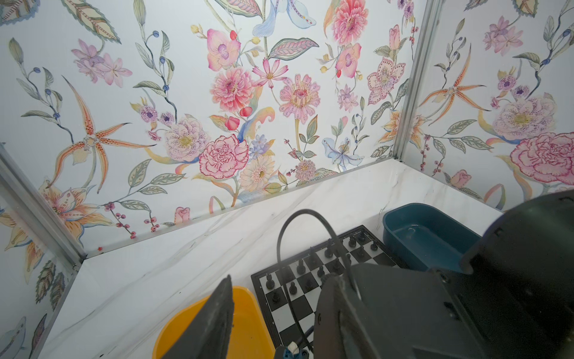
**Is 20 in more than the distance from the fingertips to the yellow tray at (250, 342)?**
Yes

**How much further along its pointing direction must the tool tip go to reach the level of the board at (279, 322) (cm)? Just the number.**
15.3

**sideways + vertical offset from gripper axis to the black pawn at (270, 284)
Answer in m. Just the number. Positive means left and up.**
(+0.026, -0.292)

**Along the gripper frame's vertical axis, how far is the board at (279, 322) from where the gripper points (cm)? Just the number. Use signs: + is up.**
-30.0

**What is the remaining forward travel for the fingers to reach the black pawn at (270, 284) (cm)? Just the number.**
21.7

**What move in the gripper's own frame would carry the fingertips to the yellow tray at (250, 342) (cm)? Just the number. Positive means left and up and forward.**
(+5.8, -32.2, +13.4)

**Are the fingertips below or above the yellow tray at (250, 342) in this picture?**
Above

